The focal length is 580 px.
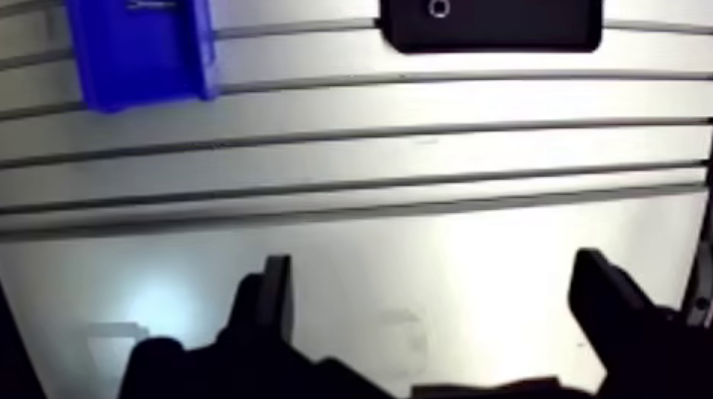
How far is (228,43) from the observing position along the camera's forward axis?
48.0 centimetres

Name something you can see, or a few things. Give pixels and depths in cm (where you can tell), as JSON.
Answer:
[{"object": "darker ring", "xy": [440, 9]}, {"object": "black tray", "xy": [512, 21], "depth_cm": 48.8}, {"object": "blue bin", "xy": [133, 67], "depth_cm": 47.6}]

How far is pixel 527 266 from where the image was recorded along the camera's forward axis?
0.591 meters

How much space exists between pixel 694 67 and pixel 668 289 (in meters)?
0.269

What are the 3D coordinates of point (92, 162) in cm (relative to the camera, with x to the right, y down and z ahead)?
(-25.0, -3.5, 51.2)

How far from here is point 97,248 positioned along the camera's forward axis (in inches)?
21.11

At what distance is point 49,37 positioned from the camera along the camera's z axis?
0.457 meters

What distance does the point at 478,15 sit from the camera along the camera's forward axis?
1.586 feet

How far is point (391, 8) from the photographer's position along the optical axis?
464mm

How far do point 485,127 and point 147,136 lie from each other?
1.035 feet

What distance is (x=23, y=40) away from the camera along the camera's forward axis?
455mm

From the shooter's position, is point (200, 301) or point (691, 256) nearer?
point (200, 301)

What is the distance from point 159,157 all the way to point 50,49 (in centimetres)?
14.7

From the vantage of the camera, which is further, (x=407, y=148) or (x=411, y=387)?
(x=411, y=387)

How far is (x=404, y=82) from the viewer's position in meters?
0.511

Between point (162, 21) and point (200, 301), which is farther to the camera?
point (200, 301)

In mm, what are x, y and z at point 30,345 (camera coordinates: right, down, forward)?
(-375, 170, 579)

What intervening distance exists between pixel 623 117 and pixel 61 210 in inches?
22.75
